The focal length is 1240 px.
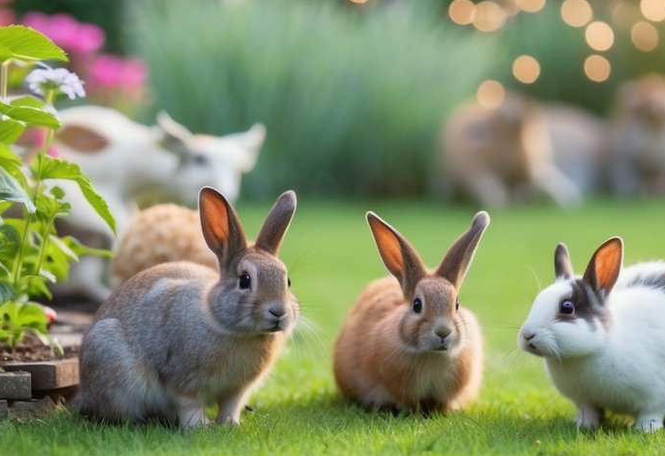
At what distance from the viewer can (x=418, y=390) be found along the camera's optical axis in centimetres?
426

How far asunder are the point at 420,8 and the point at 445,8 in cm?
1044

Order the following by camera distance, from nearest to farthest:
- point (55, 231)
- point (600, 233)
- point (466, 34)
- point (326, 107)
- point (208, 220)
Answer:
point (208, 220)
point (55, 231)
point (600, 233)
point (326, 107)
point (466, 34)

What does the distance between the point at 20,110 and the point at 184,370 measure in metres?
0.96

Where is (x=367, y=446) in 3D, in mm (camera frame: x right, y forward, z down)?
(103, 3677, 644)

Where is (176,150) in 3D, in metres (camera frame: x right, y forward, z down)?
(-0.74, 5.82, -0.36)

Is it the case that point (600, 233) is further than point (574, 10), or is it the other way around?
point (574, 10)

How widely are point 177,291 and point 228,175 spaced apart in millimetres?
1893

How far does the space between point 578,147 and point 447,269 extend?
34.4ft

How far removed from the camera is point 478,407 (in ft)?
15.0

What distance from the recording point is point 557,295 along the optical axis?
4.02 meters

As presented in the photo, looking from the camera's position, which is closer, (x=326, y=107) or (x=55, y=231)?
(x=55, y=231)

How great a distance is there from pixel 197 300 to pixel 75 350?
82 centimetres

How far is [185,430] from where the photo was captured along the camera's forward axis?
389cm

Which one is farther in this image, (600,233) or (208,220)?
(600,233)

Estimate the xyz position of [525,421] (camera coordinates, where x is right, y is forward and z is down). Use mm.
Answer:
(661, 4264, 662)

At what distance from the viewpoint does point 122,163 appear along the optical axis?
5835mm

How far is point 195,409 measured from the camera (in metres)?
3.99

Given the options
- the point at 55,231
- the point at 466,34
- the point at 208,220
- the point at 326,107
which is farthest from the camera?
the point at 466,34

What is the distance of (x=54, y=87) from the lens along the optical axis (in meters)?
4.26

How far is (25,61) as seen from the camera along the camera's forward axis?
13.3ft

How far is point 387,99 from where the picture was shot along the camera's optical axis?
42.7 feet

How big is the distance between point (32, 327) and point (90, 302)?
50.4 inches
